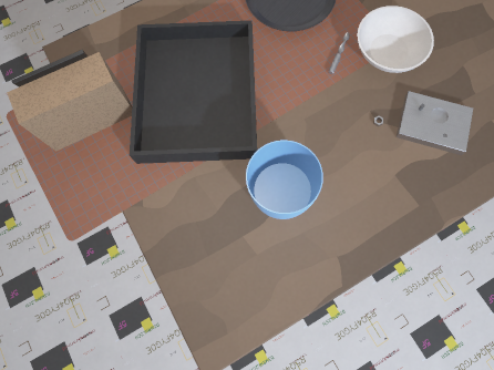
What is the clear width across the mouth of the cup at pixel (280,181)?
About 3.6 inches.
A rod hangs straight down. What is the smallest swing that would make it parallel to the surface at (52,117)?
About 0 degrees.
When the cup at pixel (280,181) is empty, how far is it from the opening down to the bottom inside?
About 2.6 inches.
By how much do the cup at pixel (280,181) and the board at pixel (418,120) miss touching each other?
About 5.5 inches.
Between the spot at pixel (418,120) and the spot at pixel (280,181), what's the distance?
About 8.5 inches.
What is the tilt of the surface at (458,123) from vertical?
About 90 degrees.
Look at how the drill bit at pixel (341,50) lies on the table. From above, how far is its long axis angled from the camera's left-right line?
About 66 degrees.
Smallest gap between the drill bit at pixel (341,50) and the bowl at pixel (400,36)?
About 0.8 inches.
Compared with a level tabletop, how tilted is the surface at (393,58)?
About 0 degrees.
